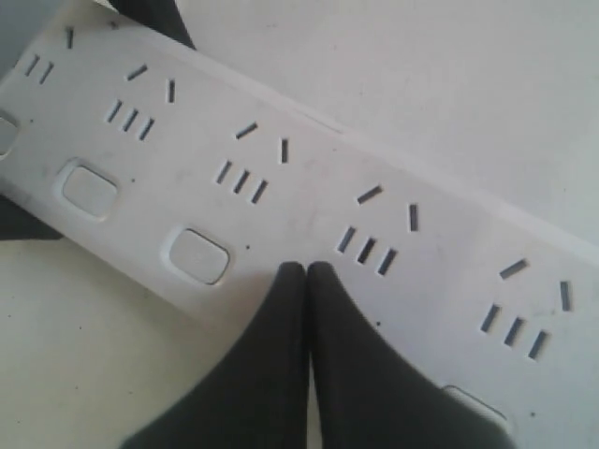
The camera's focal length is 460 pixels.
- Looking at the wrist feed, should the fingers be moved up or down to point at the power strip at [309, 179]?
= up
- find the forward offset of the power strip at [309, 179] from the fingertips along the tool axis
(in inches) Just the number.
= 0.5
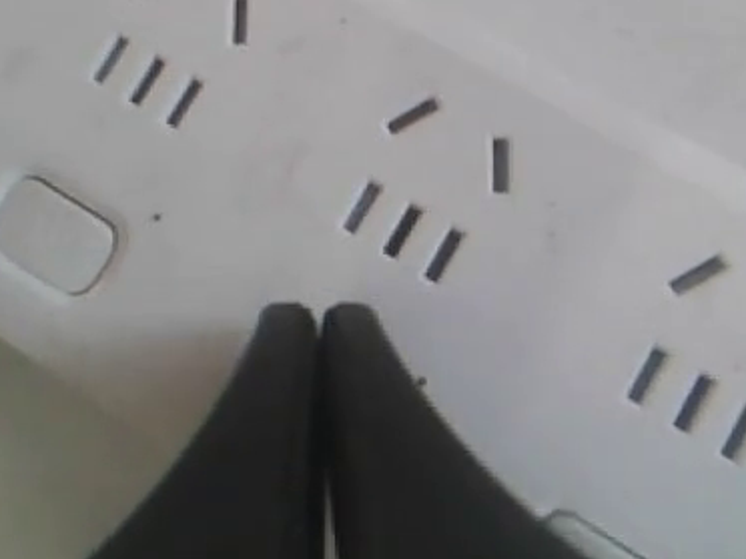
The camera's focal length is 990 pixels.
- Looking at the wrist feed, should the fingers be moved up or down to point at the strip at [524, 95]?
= up
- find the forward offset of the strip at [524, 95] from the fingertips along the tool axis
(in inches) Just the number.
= 0.8
